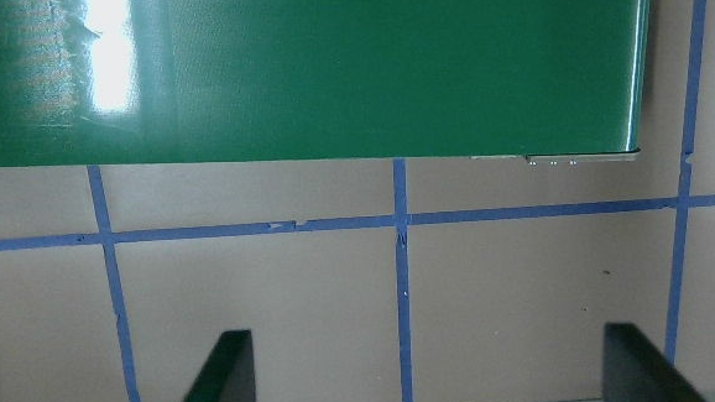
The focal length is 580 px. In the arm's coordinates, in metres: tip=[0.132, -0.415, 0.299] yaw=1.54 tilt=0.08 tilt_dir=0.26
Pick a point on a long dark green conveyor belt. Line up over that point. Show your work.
Long dark green conveyor belt: at (455, 40)
Spot straight below the gripper: (392, 154)
Offset right in the image ≈ 0.043 m
Offset up in the image ≈ 0.075 m
Image right, in the arm's axes = (cos(yaw), sin(yaw)) = (cos(1.54), sin(1.54)) = (0.031, 1.000)
Image up, in the arm's axes = (-sin(yaw), cos(yaw)) = (-1.000, 0.031)
Move = offset right × image right + offset up × image up = 0.043 × (0.031, 1.000) + 0.075 × (-1.000, 0.031) = (-0.074, 0.045) m
Target = tip + move = (0.132, -0.415) + (-0.074, 0.045) = (0.058, -0.370) m
Distance to move = √((-0.074)² + 0.045²) = 0.087 m
Lined up to begin with (within 0.02 m)? 0.087 ≥ 0.02, so no
